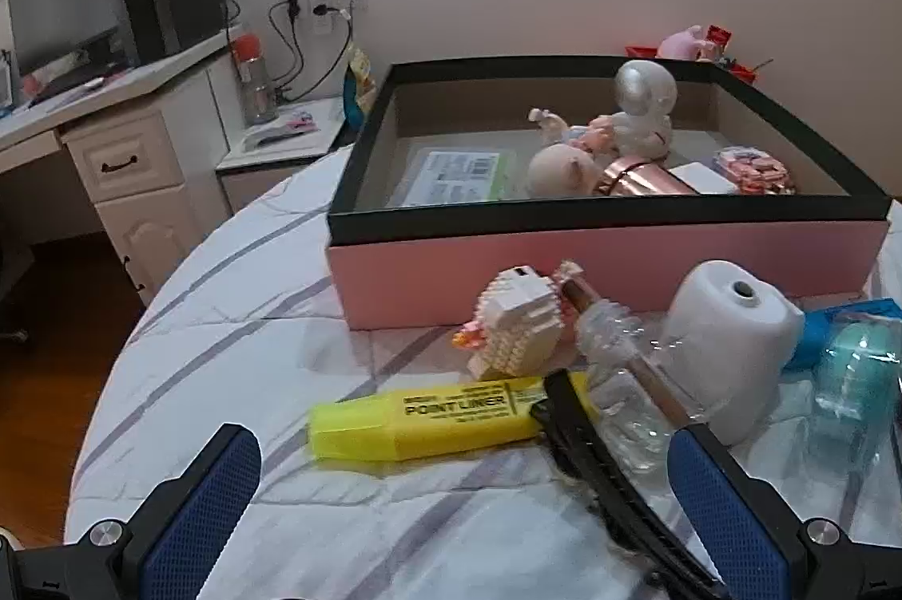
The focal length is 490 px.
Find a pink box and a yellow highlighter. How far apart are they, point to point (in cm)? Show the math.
Pink box: pixel (600, 263), depth ≈ 19.4 cm
Yellow highlighter: pixel (428, 419), depth ≈ 16.0 cm
Offset across the image ≈ 8.6 cm
Depth offset = 19.4 − 16.0 = 3.4 cm
Straight-line distance = √(offset across the image² + depth offset²) = √(8.6² + 3.4²) = 9.2 cm
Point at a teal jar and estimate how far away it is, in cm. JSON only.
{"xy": [860, 375], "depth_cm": 12.6}
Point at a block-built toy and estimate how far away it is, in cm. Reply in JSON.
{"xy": [520, 331], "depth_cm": 16.9}
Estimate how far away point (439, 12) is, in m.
1.188
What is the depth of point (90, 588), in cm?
4.6
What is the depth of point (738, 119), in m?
0.324
